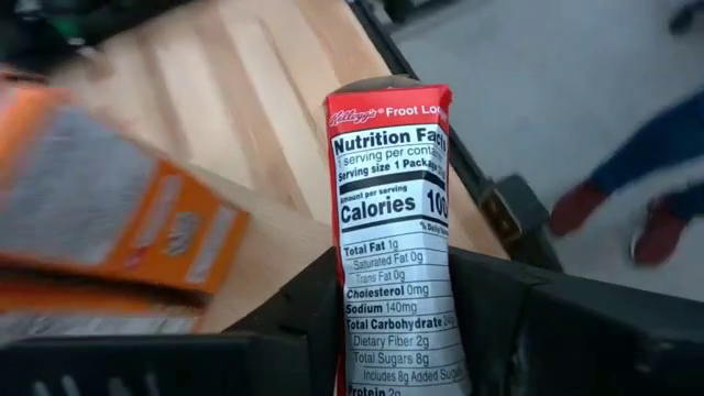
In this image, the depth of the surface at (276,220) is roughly 7.7 inches.
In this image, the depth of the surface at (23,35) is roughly 16.5 inches.
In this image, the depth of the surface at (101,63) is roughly 19.0 inches.
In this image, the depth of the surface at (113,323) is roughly 4.9 inches.
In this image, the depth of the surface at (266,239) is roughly 7.5 inches.
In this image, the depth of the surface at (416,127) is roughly 3.5 inches.
